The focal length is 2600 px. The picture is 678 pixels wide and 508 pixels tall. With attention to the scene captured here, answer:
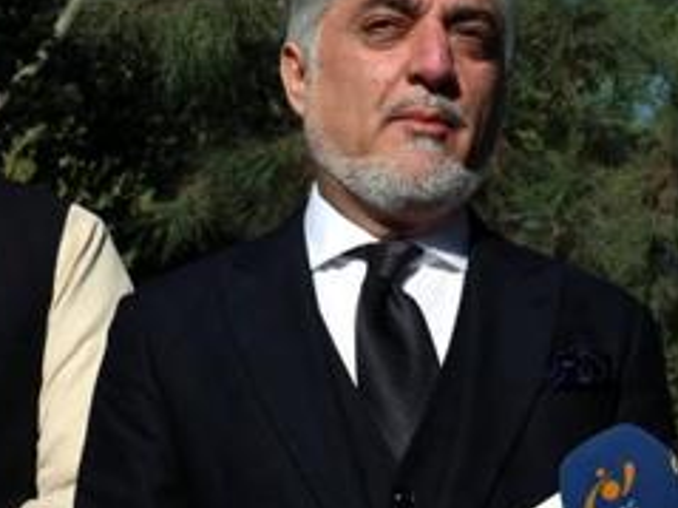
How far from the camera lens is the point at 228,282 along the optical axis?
3.57 m

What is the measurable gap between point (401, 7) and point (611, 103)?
5.60 m

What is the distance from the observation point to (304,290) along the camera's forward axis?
353 centimetres

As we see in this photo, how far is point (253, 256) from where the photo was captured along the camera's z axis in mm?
3619

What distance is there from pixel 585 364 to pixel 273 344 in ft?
1.38

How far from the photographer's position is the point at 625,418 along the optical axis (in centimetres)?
350

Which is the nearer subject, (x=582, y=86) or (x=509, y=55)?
(x=509, y=55)

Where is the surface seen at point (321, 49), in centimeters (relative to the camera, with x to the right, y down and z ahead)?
(-2, -29, 364)

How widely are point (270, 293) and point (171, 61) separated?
5.02 metres

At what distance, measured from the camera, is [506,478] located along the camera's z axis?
3.37 m

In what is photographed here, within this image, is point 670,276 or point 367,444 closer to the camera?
point 367,444

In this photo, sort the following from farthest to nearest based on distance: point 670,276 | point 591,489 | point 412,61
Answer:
point 670,276, point 412,61, point 591,489

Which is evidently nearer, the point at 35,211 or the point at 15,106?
the point at 35,211

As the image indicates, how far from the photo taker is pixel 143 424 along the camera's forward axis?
3465 mm

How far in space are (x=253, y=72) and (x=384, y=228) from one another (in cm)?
512

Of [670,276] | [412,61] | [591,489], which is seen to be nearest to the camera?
[591,489]

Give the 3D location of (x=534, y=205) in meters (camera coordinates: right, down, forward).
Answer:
(0.63, -0.16, 8.39)

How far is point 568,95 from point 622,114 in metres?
0.26

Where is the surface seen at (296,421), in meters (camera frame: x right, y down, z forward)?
(-0.06, 0.22, 3.38)

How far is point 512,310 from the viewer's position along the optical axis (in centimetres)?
353

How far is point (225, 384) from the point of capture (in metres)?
3.45

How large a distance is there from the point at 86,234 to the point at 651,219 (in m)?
5.02

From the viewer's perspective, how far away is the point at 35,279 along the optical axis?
3925 mm
